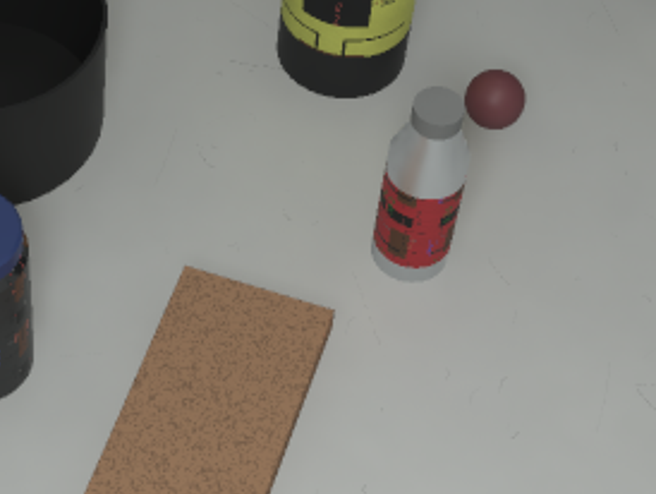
Operator: Distance of the bottle seen at <422, 188> from the lens?
[A] 2.39 m
[B] 1.17 m
Robot: [B] 1.17 m
Operator: Tell me the distance from the viewpoint to the spot at <140, 193>.
[A] 1.27 m
[B] 2.18 m
Robot: [A] 1.27 m
Operator: I want to know how far the spot at <84, 133> is from the camera.
[A] 1.92 m
[B] 1.26 m
Robot: [B] 1.26 m
Operator: Say the depth of the spot at <175, 380>.
[A] 2.20 m
[B] 1.16 m
Robot: [B] 1.16 m
Operator: Using depth, how far is the spot at <226, 365> from the bottle seen at <422, 188>?
[A] 0.32 m
[B] 0.16 m
[C] 0.08 m
[D] 0.04 m
Robot: [B] 0.16 m
Operator: Estimate how far from the lens the spot at <456, 27> is.
[A] 0.45 m
[B] 1.39 m
[C] 0.79 m
Robot: [B] 1.39 m
Operator: distance from camera to the spot at <226, 365>?
[A] 1.70 m
[B] 1.17 m
[C] 3.56 m
[D] 2.46 m
Robot: [B] 1.17 m
Operator: How long would a straight line from the spot at <175, 380> to the spot at <140, 193> be?
[A] 0.16 m
[B] 0.25 m
Robot: [A] 0.16 m
